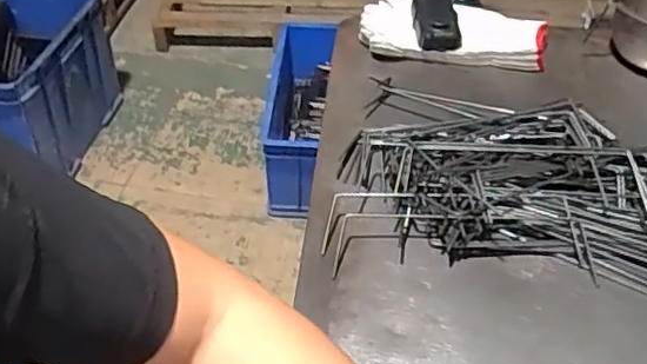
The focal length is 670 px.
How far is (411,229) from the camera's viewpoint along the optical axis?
58.1cm

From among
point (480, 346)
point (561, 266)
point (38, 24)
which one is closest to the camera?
point (480, 346)

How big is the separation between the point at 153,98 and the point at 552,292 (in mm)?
1616

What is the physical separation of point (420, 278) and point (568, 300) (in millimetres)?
116

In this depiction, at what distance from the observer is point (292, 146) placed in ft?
4.83

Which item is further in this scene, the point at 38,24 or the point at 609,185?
the point at 38,24

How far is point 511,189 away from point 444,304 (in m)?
0.13

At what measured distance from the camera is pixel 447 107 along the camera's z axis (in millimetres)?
702

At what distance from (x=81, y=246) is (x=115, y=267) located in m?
0.02

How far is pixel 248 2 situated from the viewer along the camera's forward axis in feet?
7.22

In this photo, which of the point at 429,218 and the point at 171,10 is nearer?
the point at 429,218

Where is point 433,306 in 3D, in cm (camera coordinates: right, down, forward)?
(8.6, 9.8, 52.8)

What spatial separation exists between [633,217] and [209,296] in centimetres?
40.7

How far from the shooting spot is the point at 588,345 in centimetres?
50.1

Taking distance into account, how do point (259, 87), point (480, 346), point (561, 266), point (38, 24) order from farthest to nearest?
point (259, 87) → point (38, 24) → point (561, 266) → point (480, 346)

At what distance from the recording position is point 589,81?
2.529 ft

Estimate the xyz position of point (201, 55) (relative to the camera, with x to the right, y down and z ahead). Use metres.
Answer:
(-0.397, -0.410, 2.160)

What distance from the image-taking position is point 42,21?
1758 millimetres

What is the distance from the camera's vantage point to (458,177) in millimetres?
595

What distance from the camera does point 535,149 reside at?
0.61 meters

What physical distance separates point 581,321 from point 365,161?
0.23m

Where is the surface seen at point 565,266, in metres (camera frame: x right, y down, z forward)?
(0.199, 0.070, 0.555)

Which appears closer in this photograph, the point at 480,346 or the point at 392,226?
the point at 480,346
